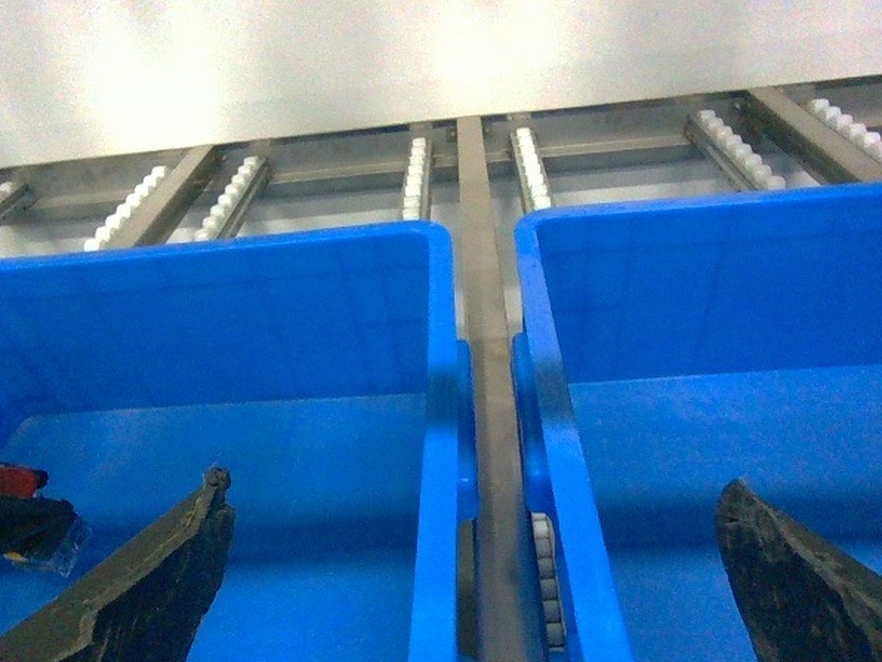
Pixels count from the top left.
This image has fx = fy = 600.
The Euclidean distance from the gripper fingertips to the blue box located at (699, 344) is 0.425 metres.
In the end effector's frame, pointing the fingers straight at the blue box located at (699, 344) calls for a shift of 0.206 metres right and 0.143 metres down.
